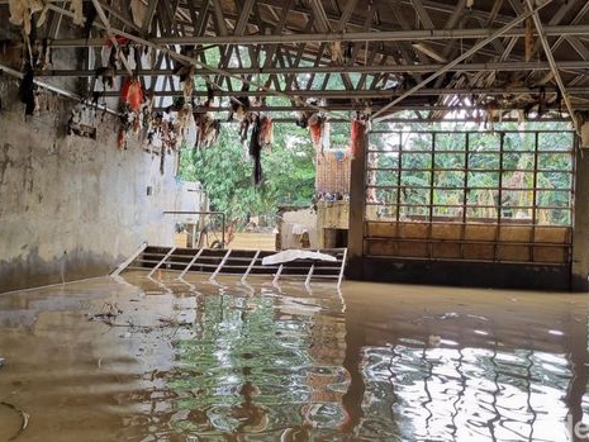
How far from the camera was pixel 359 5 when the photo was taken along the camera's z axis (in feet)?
28.6

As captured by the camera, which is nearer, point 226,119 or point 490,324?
point 490,324

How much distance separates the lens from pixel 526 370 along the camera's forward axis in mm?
4910

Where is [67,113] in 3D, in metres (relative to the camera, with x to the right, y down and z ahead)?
(-4.42, -2.10, 11.10)

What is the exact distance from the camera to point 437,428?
11.2ft

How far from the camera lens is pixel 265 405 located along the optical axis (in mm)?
3767

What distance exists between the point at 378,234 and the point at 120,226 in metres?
6.07

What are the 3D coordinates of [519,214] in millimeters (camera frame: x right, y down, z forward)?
(6180, -174, 15507)

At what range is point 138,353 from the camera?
5.16 meters

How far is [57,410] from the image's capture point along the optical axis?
11.8ft

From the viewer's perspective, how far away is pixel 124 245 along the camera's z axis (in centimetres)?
1359

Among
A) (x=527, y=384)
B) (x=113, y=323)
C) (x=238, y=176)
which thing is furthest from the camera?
(x=238, y=176)

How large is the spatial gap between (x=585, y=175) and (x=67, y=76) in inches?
426

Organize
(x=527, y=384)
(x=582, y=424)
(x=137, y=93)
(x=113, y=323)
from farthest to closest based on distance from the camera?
(x=137, y=93) → (x=113, y=323) → (x=527, y=384) → (x=582, y=424)

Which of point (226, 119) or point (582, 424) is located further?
point (226, 119)

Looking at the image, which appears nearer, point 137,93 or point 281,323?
point 281,323

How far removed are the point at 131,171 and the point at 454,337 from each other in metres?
9.66

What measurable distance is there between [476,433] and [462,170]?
33.3 ft

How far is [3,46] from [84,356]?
233 inches

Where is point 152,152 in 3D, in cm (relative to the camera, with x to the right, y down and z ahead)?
(-376, -181, 1507)

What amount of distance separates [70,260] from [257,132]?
4503 mm

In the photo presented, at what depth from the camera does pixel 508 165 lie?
864 inches

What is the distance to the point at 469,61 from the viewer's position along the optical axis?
9322mm
